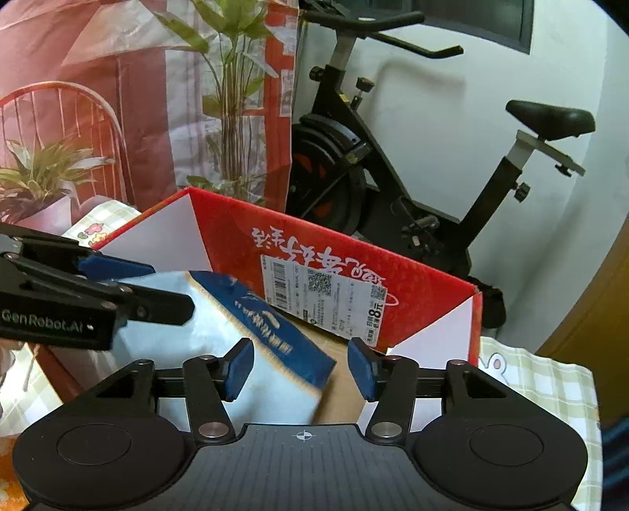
**Question:** Can you see the potted plant? Answer yes or no.
**Answer:** yes

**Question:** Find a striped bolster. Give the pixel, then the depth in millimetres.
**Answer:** This image doesn't seem to have a striped bolster in it.

